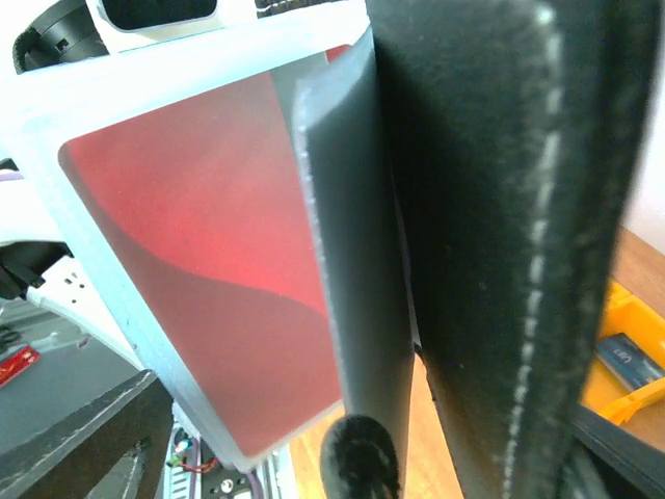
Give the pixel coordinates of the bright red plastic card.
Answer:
[208,250]

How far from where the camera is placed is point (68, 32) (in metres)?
0.20

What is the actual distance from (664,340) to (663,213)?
27.1 centimetres

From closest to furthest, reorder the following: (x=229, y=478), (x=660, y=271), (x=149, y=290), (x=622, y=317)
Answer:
(x=149, y=290), (x=229, y=478), (x=622, y=317), (x=660, y=271)

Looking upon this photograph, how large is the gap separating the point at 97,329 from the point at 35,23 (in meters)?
0.35

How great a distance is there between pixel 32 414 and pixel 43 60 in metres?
0.67

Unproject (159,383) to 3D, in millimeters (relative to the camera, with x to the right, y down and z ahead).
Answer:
(-38, 30, 90)

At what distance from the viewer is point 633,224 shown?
751mm

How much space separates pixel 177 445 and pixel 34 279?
302mm

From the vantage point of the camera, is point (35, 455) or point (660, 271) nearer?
point (35, 455)

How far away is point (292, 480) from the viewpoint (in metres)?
0.53

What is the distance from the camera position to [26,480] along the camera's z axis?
5.3 centimetres

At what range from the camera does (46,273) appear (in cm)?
43.5

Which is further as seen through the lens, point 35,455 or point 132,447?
point 132,447

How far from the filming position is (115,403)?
73 millimetres

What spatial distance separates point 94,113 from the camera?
0.209 ft

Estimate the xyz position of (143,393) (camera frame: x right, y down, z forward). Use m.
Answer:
(-0.038, 0.030, 0.083)

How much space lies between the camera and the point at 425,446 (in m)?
0.53
